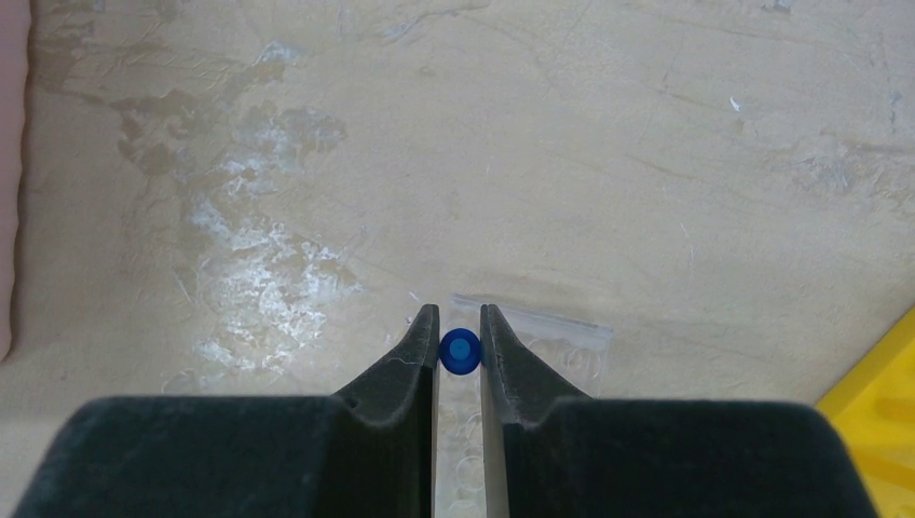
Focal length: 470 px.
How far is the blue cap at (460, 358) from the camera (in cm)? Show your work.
Physical size ≈ 1.3 cm
Endpoints: (460, 328), (460, 375)
Size in pixels = 375 - 328 = 47 px
Depth = focal length × physical size / size in pixels = 470 × 1.3 / 47 = 13.0 cm
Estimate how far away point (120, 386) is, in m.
0.24
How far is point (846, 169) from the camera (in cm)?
25.5
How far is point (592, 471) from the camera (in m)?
0.03
